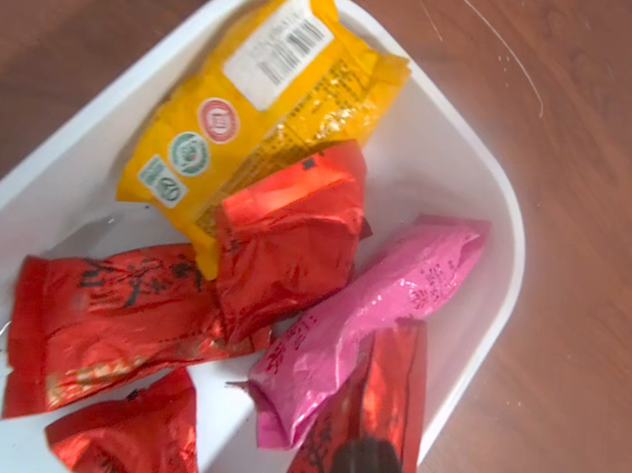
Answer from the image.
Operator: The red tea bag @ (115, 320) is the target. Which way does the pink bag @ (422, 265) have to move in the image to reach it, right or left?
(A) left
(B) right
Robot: (A)
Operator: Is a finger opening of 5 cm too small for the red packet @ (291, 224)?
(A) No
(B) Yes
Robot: (B)
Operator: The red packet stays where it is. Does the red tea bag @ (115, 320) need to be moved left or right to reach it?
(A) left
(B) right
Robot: (B)
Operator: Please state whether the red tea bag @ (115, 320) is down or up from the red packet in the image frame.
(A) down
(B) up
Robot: (A)
